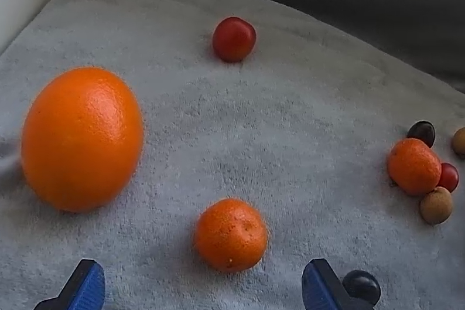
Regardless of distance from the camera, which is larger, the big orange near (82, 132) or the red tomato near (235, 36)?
big orange

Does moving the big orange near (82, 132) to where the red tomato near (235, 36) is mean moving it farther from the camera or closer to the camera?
farther

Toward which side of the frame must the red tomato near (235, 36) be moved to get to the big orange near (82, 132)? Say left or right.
left

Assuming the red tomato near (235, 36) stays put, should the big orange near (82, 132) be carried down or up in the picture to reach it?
up

